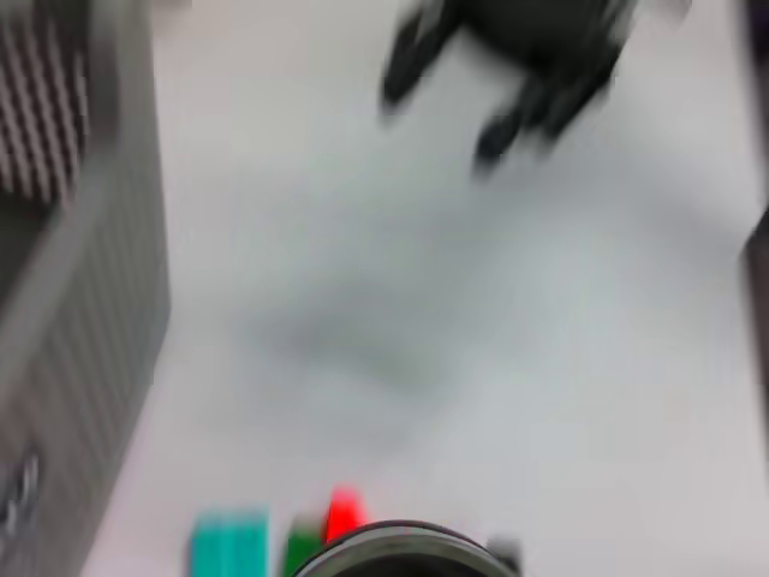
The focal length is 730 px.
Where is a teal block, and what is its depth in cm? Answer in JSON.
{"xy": [231, 543], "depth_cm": 31.2}
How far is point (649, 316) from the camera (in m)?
0.422
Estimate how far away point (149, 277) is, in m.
0.305
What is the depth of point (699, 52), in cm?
55.8
